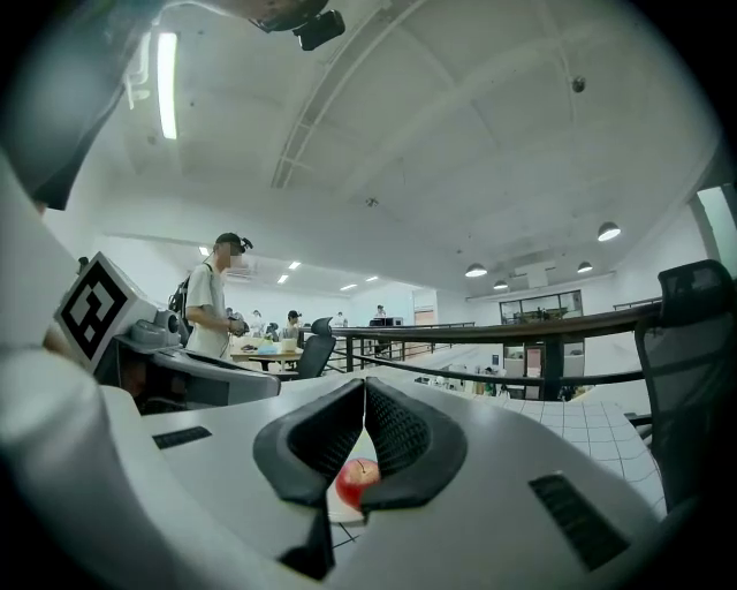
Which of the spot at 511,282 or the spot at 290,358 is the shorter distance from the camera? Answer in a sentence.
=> Of the spot at 290,358 and the spot at 511,282, the one nearer the lens is the spot at 290,358.
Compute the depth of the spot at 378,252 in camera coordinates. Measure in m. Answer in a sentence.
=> The range from the camera to the spot at 378,252 is 3.76 m.
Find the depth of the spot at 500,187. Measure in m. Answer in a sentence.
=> The z-distance from the camera to the spot at 500,187 is 2.51 m.
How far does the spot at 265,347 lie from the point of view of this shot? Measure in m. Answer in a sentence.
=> The depth of the spot at 265,347 is 1.62 m.
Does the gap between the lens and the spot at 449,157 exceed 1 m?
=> yes
